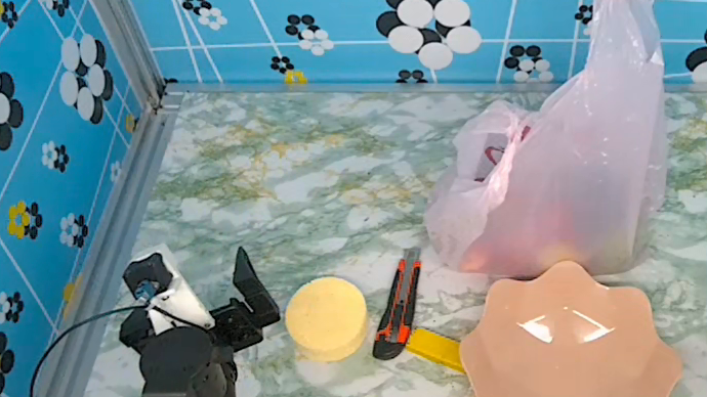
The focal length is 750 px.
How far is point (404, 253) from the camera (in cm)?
103.5
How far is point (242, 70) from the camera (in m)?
1.254
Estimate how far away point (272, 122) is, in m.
1.189
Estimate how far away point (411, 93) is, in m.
1.229
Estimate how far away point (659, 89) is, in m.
0.865
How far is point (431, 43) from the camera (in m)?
1.217
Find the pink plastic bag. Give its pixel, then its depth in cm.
(568, 179), 90.1 cm
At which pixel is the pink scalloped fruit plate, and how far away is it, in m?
(566, 366), 0.927 m
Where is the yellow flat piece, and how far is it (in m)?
(429, 346), 0.938 m
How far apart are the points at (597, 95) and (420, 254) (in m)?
0.335
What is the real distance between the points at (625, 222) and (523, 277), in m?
0.149
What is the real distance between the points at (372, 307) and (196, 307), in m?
0.313
